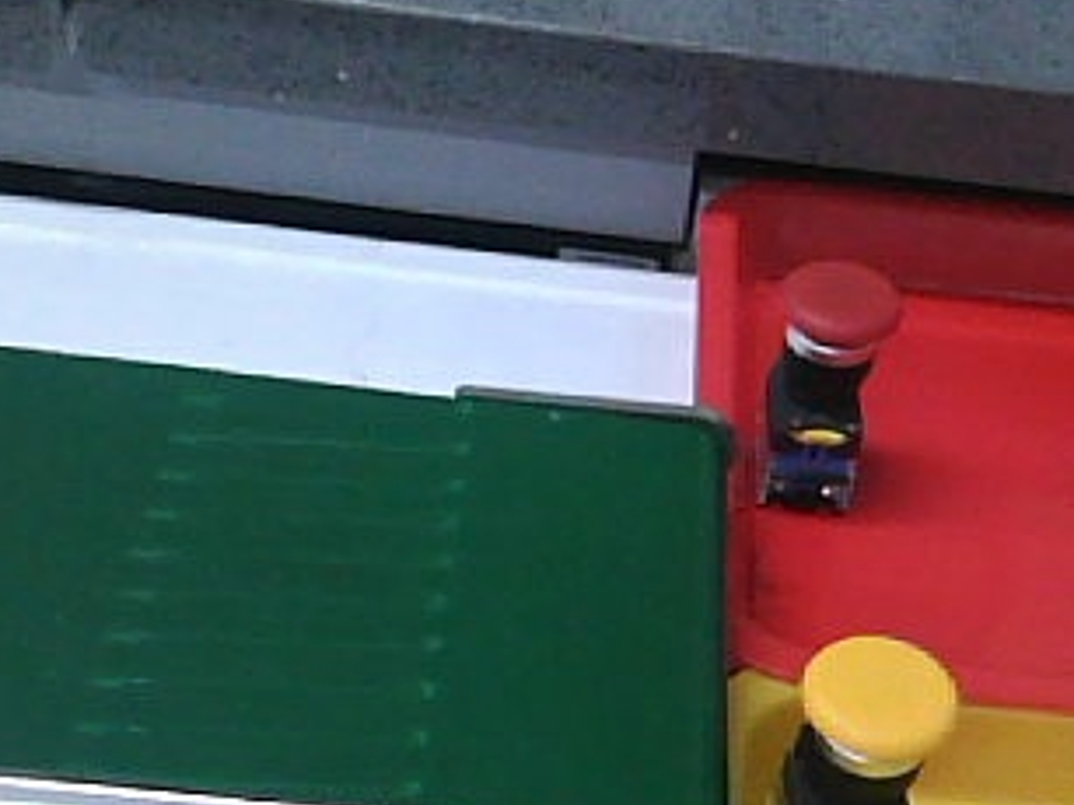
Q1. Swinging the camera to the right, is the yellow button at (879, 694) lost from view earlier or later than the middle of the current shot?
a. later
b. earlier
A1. a. later

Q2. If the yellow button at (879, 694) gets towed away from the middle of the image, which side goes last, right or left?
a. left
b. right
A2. a. left

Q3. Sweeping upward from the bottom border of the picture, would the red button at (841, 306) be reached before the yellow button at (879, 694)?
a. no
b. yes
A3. a. no

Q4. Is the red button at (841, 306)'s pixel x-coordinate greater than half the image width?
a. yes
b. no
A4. a. yes

